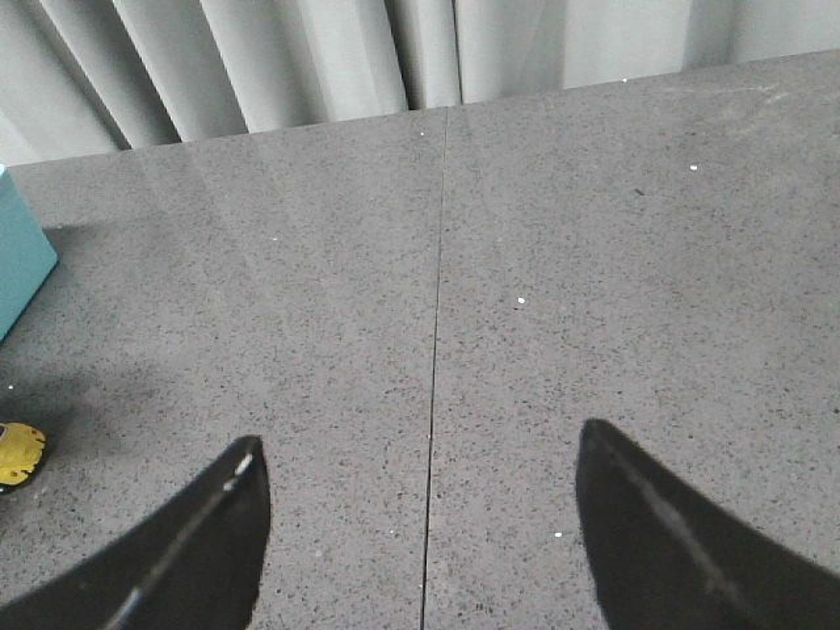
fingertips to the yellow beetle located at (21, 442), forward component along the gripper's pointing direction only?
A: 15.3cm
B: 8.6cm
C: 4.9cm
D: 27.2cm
D: 27.2cm
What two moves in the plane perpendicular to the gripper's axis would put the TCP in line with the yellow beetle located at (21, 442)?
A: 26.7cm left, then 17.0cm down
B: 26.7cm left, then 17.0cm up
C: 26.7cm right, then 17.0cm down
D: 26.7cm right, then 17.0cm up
A: 26.7cm left, then 17.0cm down
